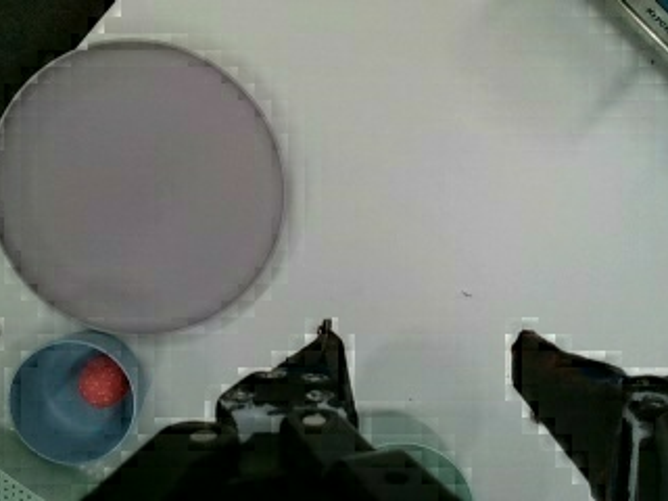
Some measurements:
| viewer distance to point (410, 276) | 0.513 metres |
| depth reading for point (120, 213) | 0.492 metres |
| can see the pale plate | Yes |
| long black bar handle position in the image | Not found |
